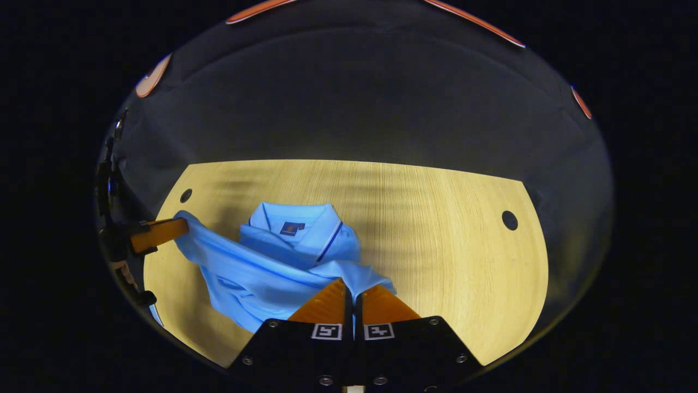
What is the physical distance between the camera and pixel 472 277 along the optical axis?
0.706 ft

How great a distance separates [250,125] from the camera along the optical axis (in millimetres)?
277

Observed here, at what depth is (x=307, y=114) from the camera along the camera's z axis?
26.7 centimetres

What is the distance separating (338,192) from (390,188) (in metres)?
0.10

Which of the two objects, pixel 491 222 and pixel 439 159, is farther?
pixel 439 159

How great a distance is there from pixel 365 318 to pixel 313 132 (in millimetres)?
337

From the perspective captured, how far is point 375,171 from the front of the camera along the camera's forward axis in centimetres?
37.9

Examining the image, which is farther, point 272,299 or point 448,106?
point 448,106

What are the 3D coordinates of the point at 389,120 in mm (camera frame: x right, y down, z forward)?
(70, -162, 276)

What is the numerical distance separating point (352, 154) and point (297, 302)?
333 millimetres

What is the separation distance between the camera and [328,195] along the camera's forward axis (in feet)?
1.11

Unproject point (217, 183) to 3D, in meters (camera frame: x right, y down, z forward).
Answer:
(-0.364, -0.053, 0.376)

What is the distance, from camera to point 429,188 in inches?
13.53

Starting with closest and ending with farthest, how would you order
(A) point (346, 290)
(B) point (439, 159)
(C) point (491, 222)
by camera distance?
(A) point (346, 290) < (C) point (491, 222) < (B) point (439, 159)

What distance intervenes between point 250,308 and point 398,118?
1.393 feet

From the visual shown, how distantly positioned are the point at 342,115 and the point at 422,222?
257 mm

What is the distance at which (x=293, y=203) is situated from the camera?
32.9 cm

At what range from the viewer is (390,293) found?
0.11 meters

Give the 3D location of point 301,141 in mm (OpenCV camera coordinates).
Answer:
(-102, -143, 339)

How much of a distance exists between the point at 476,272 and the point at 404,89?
0.36 m

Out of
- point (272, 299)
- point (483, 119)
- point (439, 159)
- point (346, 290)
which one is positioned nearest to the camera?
point (346, 290)

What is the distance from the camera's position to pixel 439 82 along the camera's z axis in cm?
17.8

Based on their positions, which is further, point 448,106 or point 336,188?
point 336,188
